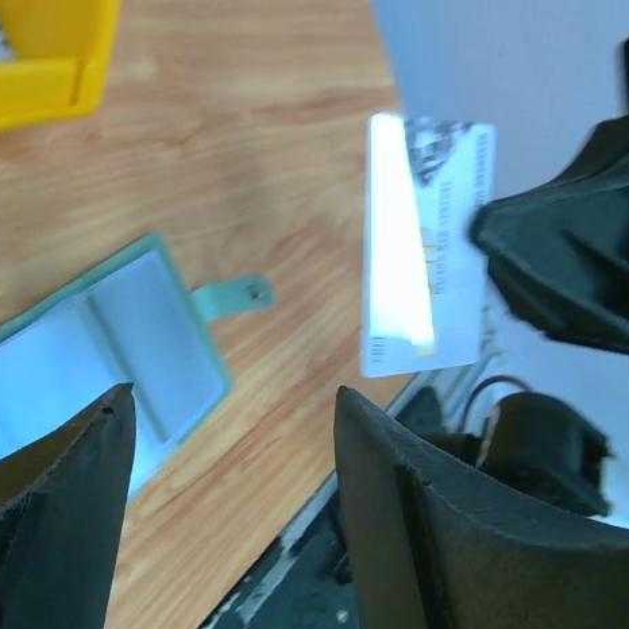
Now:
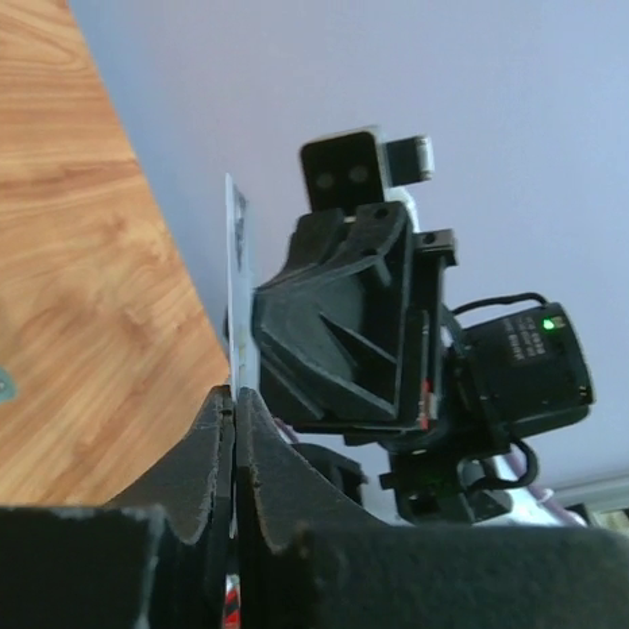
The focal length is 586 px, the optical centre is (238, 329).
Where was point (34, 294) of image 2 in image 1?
[289, 215]
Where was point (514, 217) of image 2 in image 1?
out of view
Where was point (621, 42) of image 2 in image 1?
out of view
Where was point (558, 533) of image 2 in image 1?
on the gripper
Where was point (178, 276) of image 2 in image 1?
hidden
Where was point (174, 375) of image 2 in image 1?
hidden
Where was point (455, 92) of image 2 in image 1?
out of view
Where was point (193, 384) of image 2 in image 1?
hidden
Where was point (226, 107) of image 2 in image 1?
[503, 26]
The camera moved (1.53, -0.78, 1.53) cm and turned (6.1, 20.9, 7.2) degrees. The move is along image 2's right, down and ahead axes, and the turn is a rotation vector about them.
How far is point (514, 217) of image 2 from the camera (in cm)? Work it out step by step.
Match in image 1: out of view, so can't triangulate
Estimated depth ~ 60.1 cm
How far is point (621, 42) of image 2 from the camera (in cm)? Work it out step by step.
Match in image 1: out of view, so can't triangulate
Estimated depth ~ 53.0 cm
